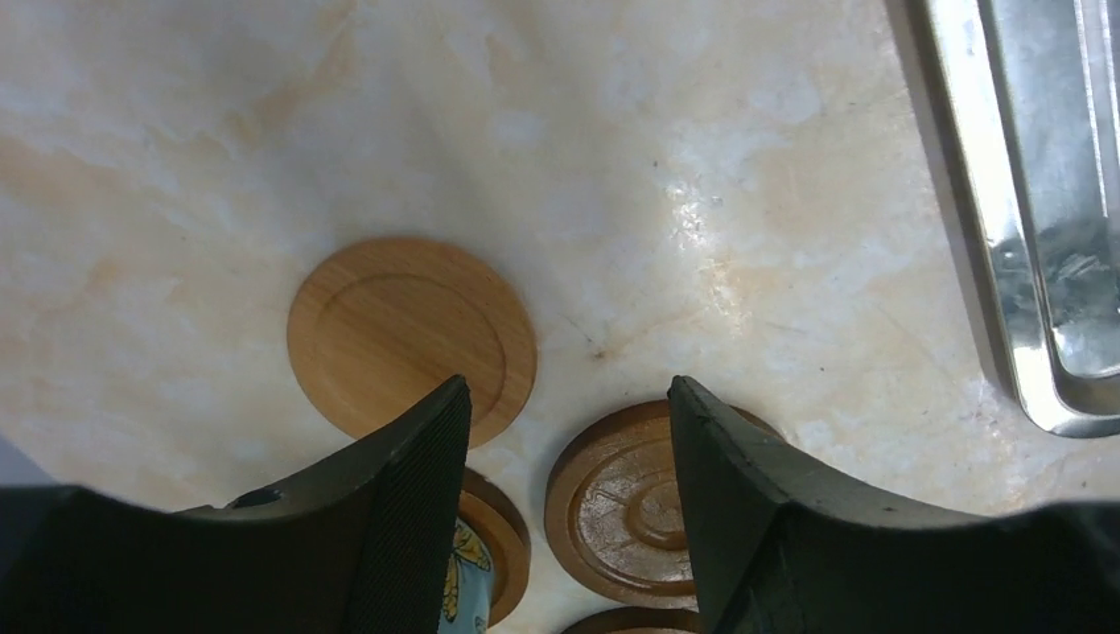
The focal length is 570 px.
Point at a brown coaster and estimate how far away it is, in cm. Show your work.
Position in the image: (406, 317)
Opposite edges: (289, 330), (535, 350)
Size in pixels = √((535 − 289)² + (350 − 330)²) = 247 px
Actual size ≈ 9.0 cm
Depth = focal length × actual size / size in pixels = 570 × 9.0 / 247 = 20.8 cm
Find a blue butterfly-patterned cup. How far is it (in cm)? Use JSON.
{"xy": [468, 587], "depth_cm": 21.2}
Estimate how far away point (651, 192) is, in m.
0.184
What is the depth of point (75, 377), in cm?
22.2
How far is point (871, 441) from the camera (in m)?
0.229
